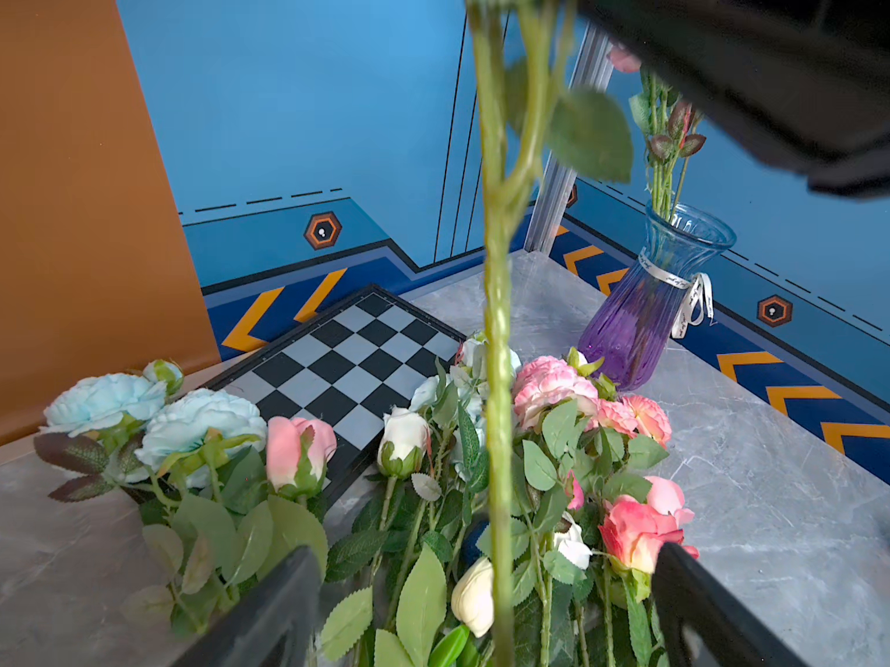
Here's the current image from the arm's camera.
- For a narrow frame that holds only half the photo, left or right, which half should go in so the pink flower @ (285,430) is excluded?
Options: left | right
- right
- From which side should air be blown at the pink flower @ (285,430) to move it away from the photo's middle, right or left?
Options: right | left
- right
